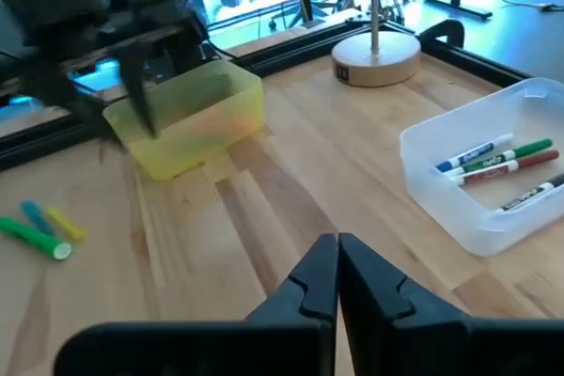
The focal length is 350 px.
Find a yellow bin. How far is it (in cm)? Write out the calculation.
Position in the image: (204, 126)
Edge pixels: (127, 148), (261, 81)
Size in the image = √((261 − 127)² + (148 − 81)²) = 150 px
True size ≈ 18.0 cm
Depth = focal length × true size / size in the image = 350 × 18.0 / 150 = 42.0 cm
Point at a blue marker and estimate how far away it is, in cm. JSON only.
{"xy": [484, 149], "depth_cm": 37.2}
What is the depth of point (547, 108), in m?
0.362
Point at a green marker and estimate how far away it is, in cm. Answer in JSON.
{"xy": [55, 247], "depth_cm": 35.4}
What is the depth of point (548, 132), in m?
0.370
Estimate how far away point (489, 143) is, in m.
0.377
